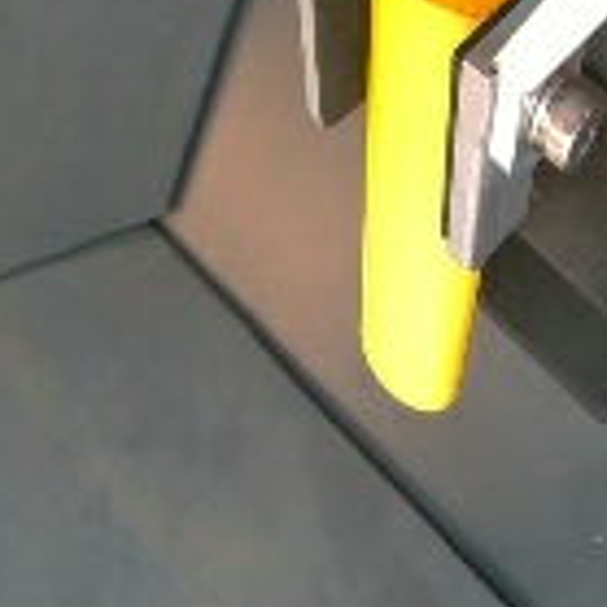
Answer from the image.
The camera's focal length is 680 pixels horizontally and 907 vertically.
Is the spot at pixel [482, 500] or is the spot at pixel [430, 41] the farther one from the camera? Reply in plain English.
As for the spot at pixel [482, 500] and the spot at pixel [430, 41], the farther away is the spot at pixel [482, 500].
Say the depth of the spot at pixel [10, 521]. Reply in plain English.
In camera coordinates, the spot at pixel [10, 521] has a depth of 447 millimetres.
Please determine whether the spot at pixel [451, 15] is closer to the camera than the spot at pixel [98, 482]. Return a boolean.
true
For this image, determine the depth of the spot at pixel [80, 434]. Reply in plain English.
The spot at pixel [80, 434] sits 460 millimetres from the camera.
